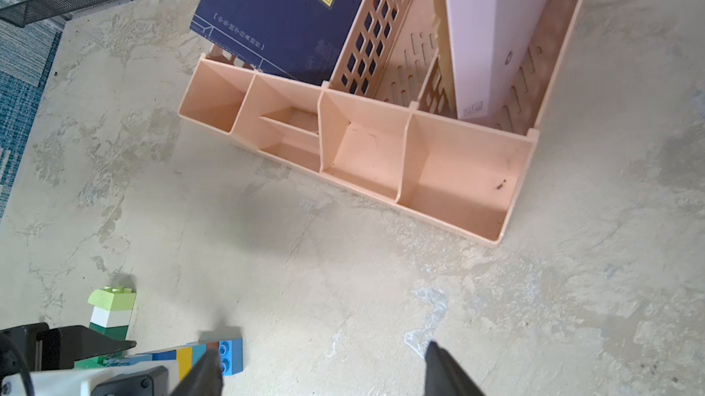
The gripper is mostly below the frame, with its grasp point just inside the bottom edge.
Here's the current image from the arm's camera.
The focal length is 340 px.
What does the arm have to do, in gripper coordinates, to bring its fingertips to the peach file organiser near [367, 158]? right: 1.6in, then down: 1.4in, then forward: 9.3in
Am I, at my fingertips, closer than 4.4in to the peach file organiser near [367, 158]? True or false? false
